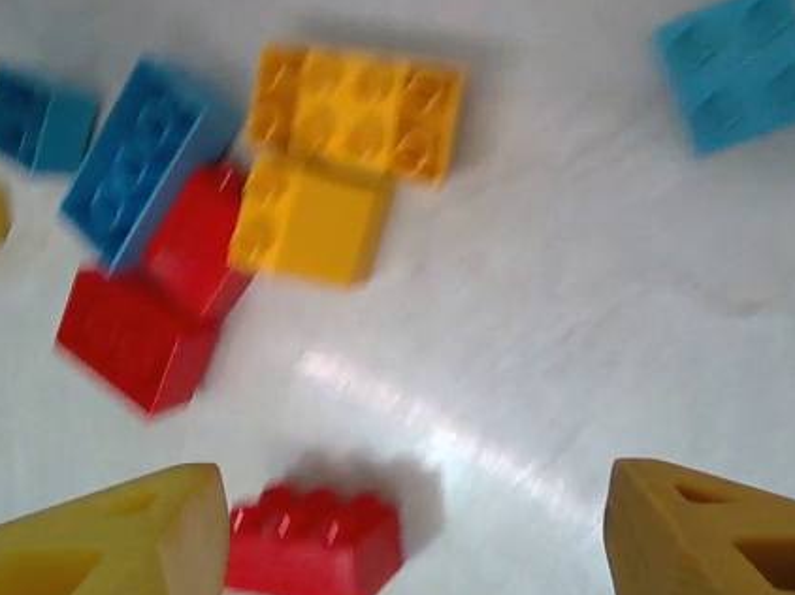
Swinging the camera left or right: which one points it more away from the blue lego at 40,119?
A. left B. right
B
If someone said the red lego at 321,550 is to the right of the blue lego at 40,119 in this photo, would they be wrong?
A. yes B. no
B
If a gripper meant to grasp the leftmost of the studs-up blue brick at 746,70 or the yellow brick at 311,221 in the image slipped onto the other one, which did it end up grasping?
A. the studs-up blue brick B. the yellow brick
A
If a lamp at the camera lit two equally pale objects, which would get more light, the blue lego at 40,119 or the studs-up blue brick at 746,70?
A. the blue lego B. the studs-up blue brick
B
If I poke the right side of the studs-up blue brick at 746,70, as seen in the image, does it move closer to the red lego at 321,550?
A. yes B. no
A
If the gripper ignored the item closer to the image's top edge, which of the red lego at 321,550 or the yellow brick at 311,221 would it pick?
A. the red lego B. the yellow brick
A
